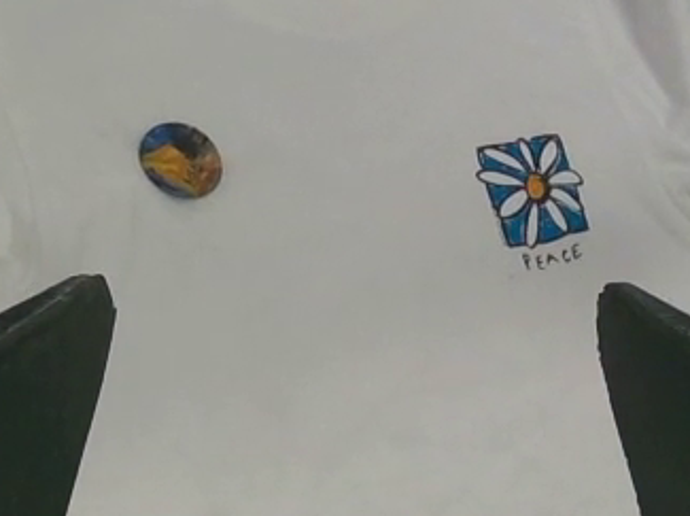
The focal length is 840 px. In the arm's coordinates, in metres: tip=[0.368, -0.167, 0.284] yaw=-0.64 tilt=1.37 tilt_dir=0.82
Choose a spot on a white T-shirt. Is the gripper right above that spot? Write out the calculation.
White T-shirt: at (355, 489)
Where the gripper would land: (69, 479)
Gap right in the picture: about 0.137 m
Gap up in the picture: about 0.006 m
Picture right, in the arm's axes = (cos(yaw), sin(yaw)) = (cos(-0.64), sin(-0.64)) = (0.802, -0.597)
Picture up, in the arm's axes = (-sin(yaw), cos(yaw)) = (0.597, 0.802)
Move = gap right * picture right + gap up * picture up = 0.137 * (0.802, -0.597) + 0.006 * (0.597, 0.802) = (0.113, -0.077) m
Goal = tip + move = (0.368, -0.167) + (0.113, -0.077) = (0.481, -0.244) m
Length of the move = sqrt(0.113^2 + (-0.077)^2) = 0.137 m
Lined up (within 0.02 m)? 0.137 >= 0.02, so no
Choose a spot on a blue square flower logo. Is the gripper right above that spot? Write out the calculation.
Blue square flower logo: at (529, 179)
Where the gripper would land: (69, 479)
Gap right in the picture: about 0.256 m
Gap up in the picture: about 0.204 m
Picture right, in the arm's axes = (cos(yaw), sin(yaw)) = (cos(-0.64), sin(-0.64)) = (0.802, -0.597)
Picture up, in the arm's axes = (-sin(yaw), cos(yaw)) = (0.597, 0.802)
Move = gap right * picture right + gap up * picture up = 0.256 * (0.802, -0.597) + 0.204 * (0.597, 0.802) = (0.327, 0.011) m
Goal = tip + move = (0.368, -0.167) + (0.327, 0.011) = (0.695, -0.156) m
Length of the move = sqrt(0.327^2 + 0.011^2) = 0.327 m
Lined up (within 0.02 m)? 0.327 >= 0.02, so no
